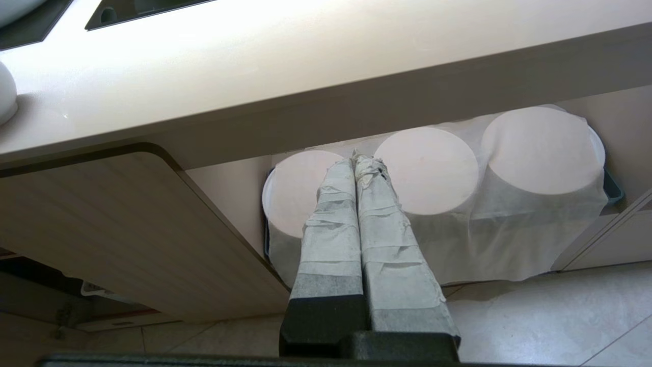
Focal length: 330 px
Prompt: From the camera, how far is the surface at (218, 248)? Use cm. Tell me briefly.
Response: Depth: 65.9 centimeters.

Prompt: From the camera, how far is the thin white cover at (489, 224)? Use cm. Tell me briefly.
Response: Depth: 71.8 centimeters.

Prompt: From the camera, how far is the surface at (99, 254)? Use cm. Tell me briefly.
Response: Depth: 63.8 centimeters.

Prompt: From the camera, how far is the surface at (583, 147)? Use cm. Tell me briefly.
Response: Depth: 74.1 centimeters.

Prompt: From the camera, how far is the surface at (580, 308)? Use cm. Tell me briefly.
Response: Depth: 97.5 centimeters.

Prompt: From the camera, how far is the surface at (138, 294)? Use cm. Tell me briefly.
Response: Depth: 83.8 centimeters.

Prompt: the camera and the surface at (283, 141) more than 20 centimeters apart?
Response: yes

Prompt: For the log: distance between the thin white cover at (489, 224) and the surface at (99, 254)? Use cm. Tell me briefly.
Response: ~81.4 centimeters

